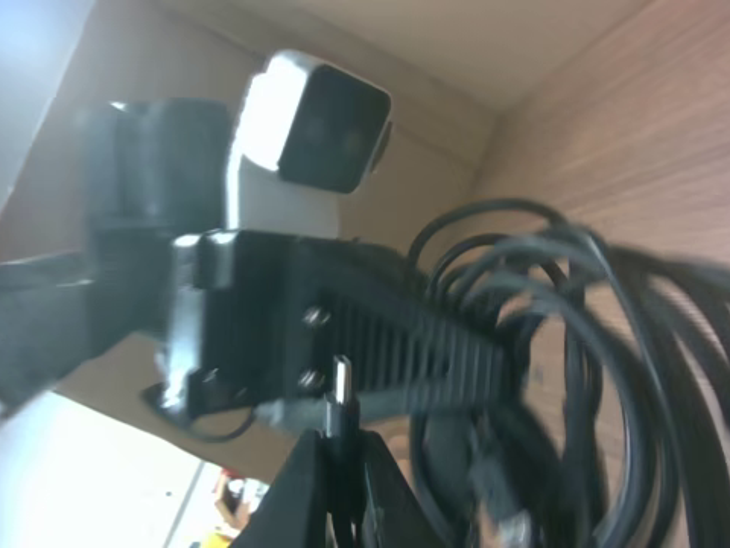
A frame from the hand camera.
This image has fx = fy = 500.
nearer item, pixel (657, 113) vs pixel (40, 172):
pixel (657, 113)
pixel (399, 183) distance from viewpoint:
876 mm
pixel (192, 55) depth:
846 mm
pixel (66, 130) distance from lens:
815 mm
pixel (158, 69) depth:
840 mm
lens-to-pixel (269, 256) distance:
156 mm
